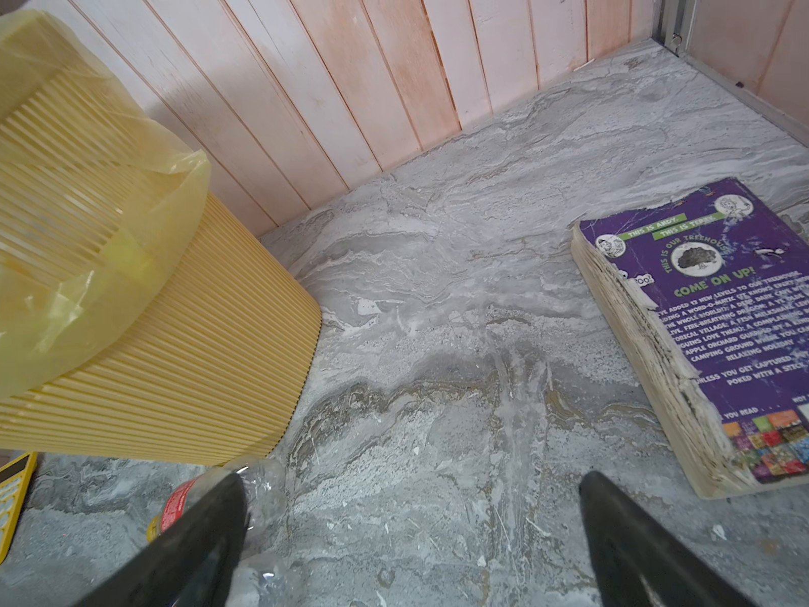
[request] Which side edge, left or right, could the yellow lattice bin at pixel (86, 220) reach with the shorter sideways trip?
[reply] Left.
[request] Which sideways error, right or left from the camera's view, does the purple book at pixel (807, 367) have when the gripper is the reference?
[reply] Right.
